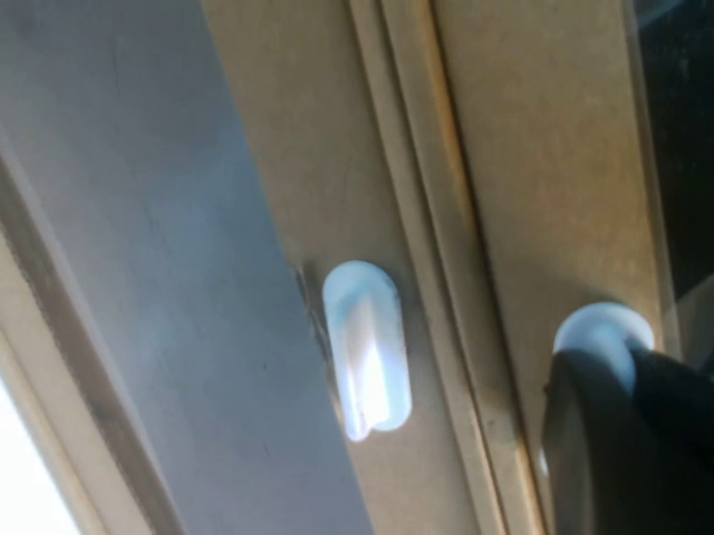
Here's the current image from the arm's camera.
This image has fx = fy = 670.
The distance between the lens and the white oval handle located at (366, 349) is 126 mm.
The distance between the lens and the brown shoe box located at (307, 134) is 118 mm.
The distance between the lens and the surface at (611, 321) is 108 mm.
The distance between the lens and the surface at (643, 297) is 107 mm.
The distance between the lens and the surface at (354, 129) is 114 mm.
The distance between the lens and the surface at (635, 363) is 106 mm.
